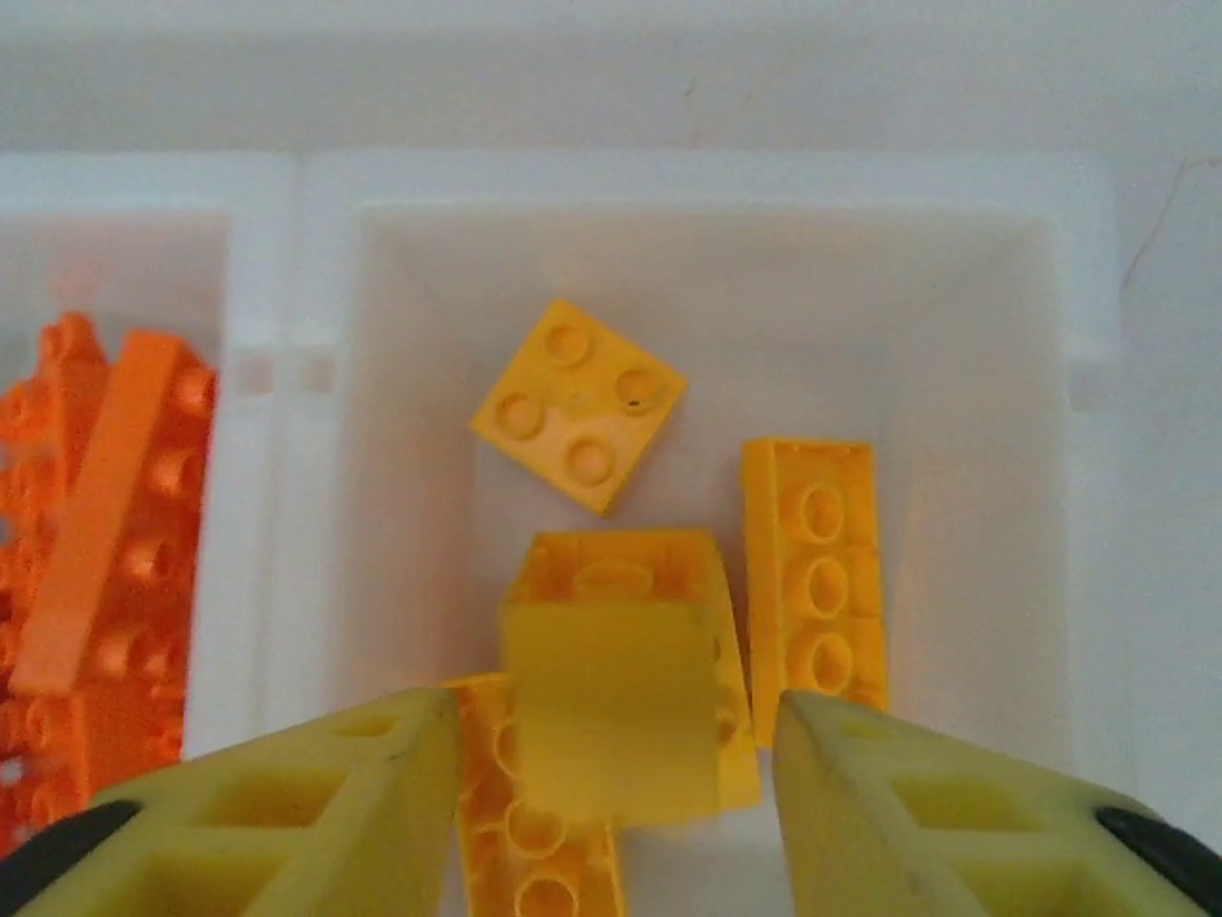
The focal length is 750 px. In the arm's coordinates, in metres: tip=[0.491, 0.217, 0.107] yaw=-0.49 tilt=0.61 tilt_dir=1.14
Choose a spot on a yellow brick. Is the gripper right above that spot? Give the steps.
Yellow brick: at (619, 669)
Spot straight below the gripper: (625, 687)
Error right in the image ≈ -0.001 m
Error up in the image ≈ 0.003 m
Image right, in the arm's axes = (cos(yaw), sin(yaw)) = (cos(-0.49), sin(-0.49)) = (0.882, -0.471)
Image up, in the arm's axes = (-sin(yaw), cos(yaw)) = (0.471, 0.882)
Move = error right · image right + error up · image up = -0.001 · (0.882, -0.471) + 0.003 · (0.471, 0.882) = (0.001, 0.003) m
Goal = tip + move = (0.491, 0.217) + (0.001, 0.003) = (0.492, 0.220) m
Distance to move = √(0.001² + 0.003²) = 0.003 m
Lined up (within 0.02 m)? 0.003 < 0.02, so yes
